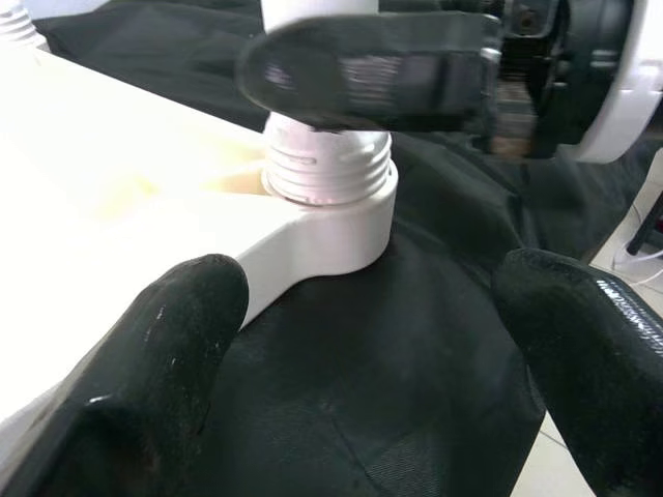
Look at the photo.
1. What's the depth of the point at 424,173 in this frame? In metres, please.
0.213 m
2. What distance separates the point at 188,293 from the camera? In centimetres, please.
7.5 cm
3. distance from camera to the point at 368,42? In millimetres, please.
85 mm
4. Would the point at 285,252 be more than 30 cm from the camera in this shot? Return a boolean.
false
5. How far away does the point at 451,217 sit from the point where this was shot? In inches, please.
7.6 in
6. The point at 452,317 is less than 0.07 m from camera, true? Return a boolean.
false
